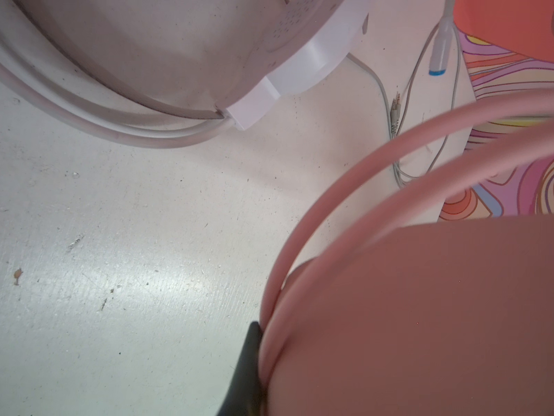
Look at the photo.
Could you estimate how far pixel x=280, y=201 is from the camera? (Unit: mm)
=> 273 millimetres.
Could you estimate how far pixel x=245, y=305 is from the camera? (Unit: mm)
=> 282 millimetres.
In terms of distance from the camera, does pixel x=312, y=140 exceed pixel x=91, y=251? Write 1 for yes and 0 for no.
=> 1
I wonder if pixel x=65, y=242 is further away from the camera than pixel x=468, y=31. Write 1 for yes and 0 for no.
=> 0
